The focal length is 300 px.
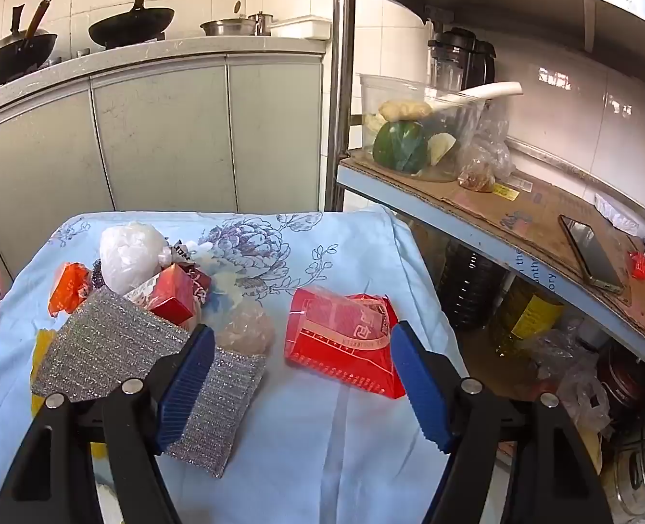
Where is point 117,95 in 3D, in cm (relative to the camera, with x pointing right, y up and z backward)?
(-50.4, 41.1, -51.8)

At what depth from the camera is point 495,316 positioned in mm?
672

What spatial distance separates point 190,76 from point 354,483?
88.3 cm

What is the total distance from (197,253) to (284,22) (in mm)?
947

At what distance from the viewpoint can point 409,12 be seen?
1.936 ft

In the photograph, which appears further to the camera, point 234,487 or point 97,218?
point 97,218

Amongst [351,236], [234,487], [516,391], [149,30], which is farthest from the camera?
[149,30]

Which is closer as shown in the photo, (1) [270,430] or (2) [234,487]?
(2) [234,487]

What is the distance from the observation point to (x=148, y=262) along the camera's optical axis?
0.19 m

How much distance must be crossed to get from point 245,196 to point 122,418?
0.97 meters

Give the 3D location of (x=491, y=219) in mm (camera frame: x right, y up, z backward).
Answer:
(229, 55, -352)

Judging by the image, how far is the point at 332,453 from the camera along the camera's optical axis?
0.526 ft

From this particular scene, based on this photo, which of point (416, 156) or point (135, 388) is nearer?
point (135, 388)

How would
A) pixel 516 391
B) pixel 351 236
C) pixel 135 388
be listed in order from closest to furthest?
pixel 135 388 < pixel 351 236 < pixel 516 391

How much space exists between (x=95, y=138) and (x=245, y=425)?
2.470 feet

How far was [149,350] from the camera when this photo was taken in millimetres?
144

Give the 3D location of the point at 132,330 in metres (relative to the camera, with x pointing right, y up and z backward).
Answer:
(-0.110, -0.042, -0.145)

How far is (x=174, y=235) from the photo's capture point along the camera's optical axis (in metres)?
0.34

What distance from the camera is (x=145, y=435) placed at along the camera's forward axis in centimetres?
5.3

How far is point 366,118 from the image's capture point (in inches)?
18.46

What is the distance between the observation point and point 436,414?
2.80 inches

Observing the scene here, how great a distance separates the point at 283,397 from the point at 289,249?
18.0 centimetres

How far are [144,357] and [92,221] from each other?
1.080 ft
